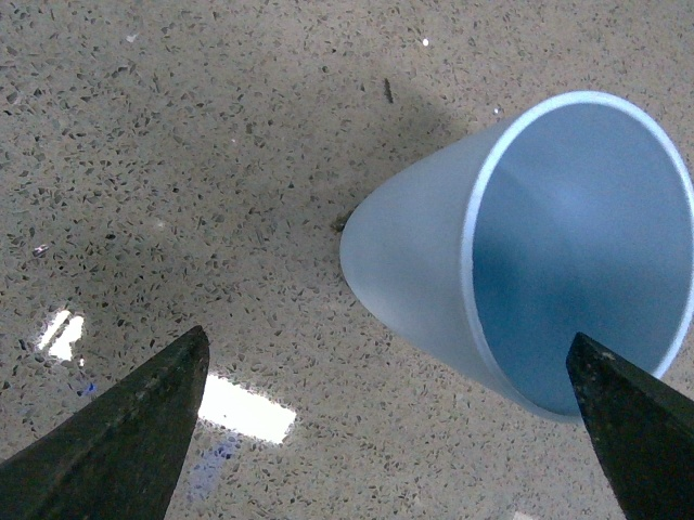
1. How far left or right should I steer the arm to line up with the cup at (x=434, y=272)? In centimeters, please. Format: JSON Use signs: + is right.
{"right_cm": 1}
2. The cup at (x=434, y=272): does the gripper go up or down in its camera picture to point straight at it? Format: JSON
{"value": "up"}
